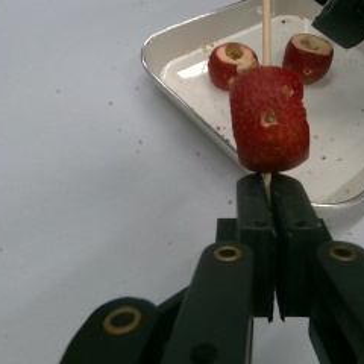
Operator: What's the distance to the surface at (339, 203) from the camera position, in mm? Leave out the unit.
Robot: 129
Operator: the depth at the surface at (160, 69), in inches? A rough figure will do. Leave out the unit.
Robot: 8
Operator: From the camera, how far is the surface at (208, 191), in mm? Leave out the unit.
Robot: 158
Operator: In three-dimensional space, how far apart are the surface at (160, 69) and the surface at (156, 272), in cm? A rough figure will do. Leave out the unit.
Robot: 12
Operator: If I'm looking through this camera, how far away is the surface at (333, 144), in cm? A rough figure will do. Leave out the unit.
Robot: 17
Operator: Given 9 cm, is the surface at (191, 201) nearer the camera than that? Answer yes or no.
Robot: no
